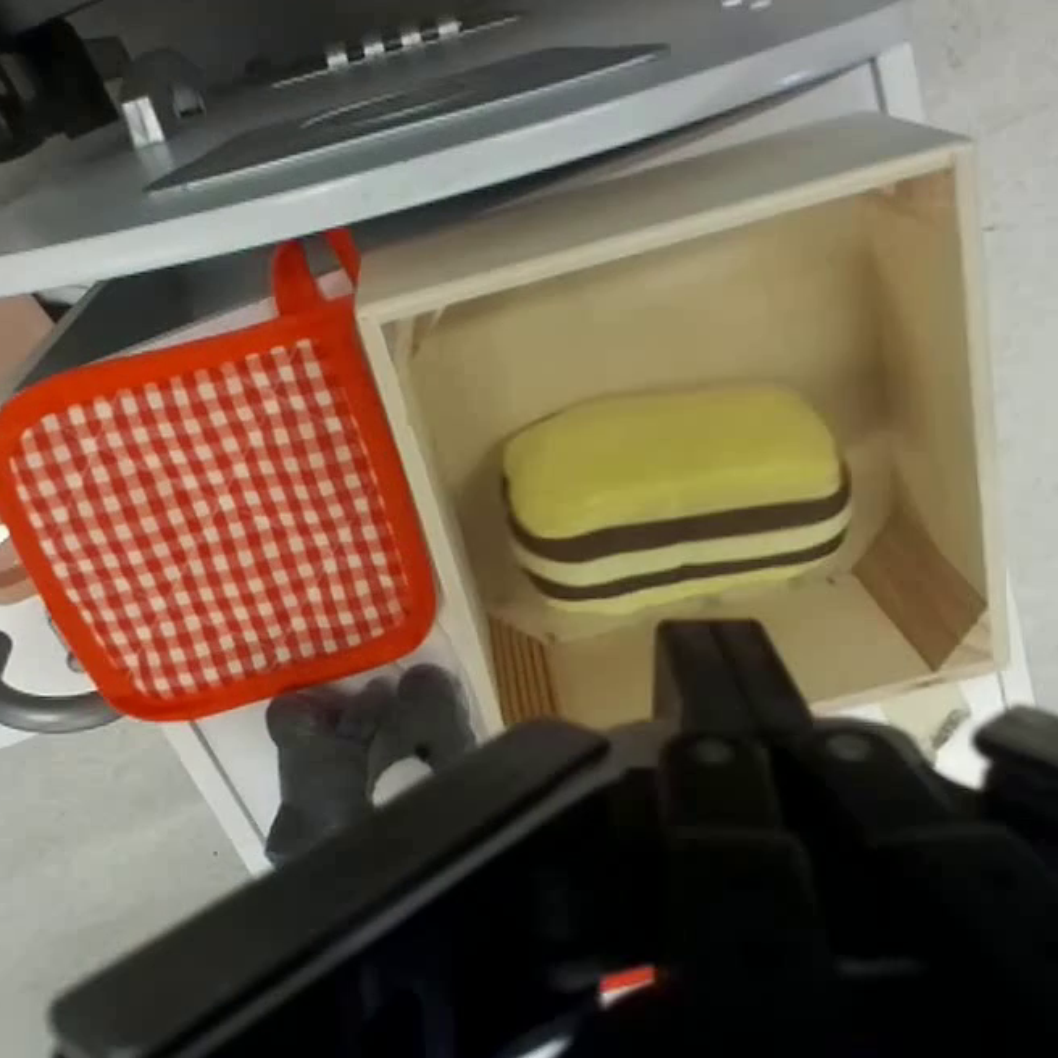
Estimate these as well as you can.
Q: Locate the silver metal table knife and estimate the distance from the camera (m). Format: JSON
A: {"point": null, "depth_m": null}
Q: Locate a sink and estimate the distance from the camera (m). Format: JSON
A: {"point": null, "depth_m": null}
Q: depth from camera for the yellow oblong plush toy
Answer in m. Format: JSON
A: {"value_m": 0.294}
